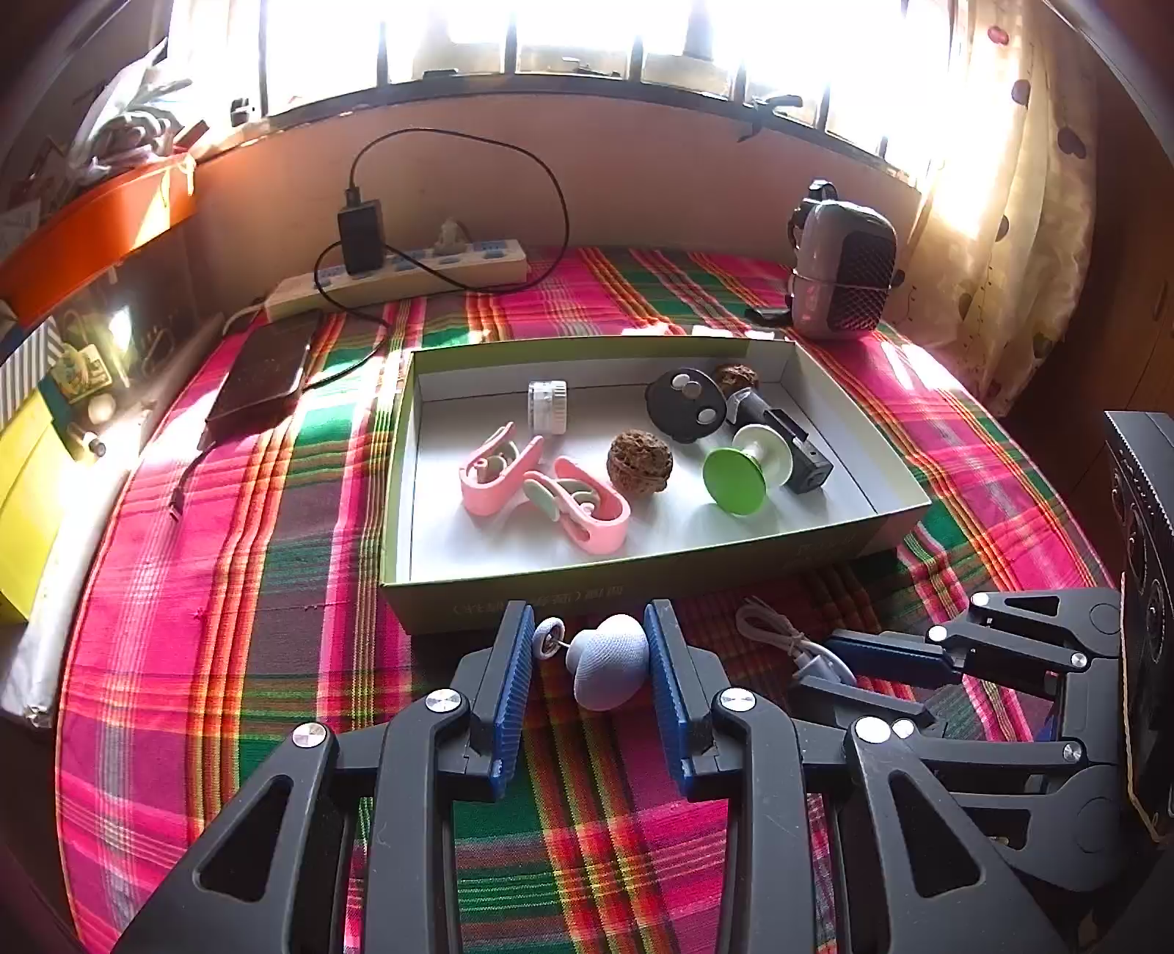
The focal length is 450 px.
<question>I'm about to grab the spool at (739, 472). How wide is it? Reply in plain English.</question>
<answer>Just about 25 mm.</answer>
<question>Which sits in front relative to the camera, the box at (711, 548) or the power strip at (486, 263)? Reply in plain English.</question>
<answer>Pretty sure it's the box.</answer>
